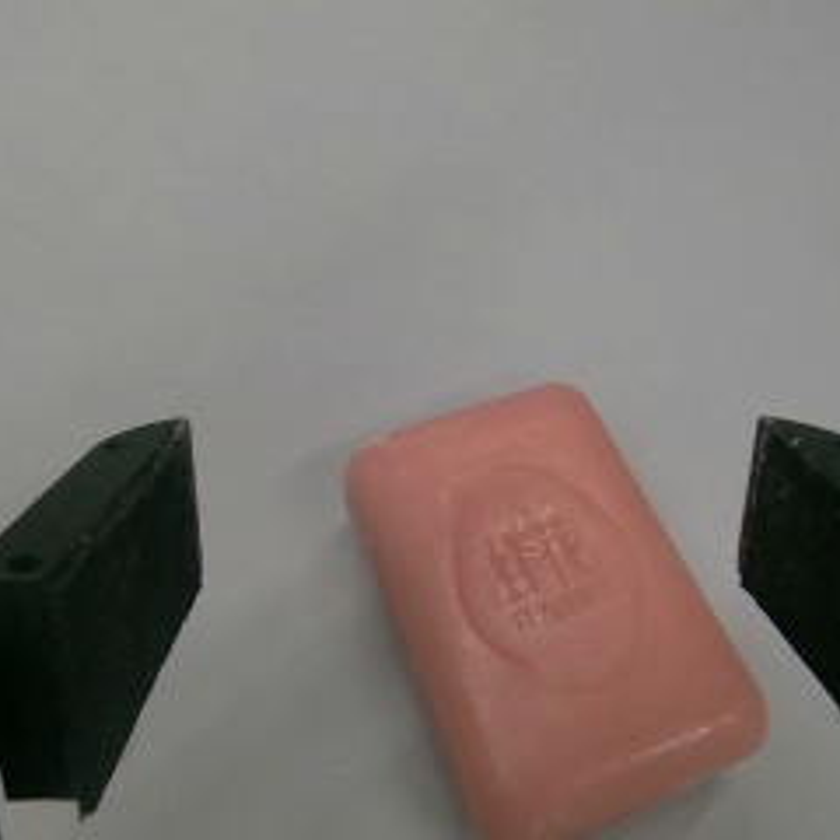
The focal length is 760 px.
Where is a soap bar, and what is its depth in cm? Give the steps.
Position in the image: (589, 691)
Endpoints: (415, 661), (677, 560)
Span in the image = √((677 − 415)² + (661 − 560)²) = 281 px
True span ≈ 5.1 cm
Depth = focal length × true span / span in the image = 760 × 5.1 / 281 = 13.8 cm
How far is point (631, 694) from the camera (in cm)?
12.5
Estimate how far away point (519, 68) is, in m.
0.26
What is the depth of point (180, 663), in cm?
15.4
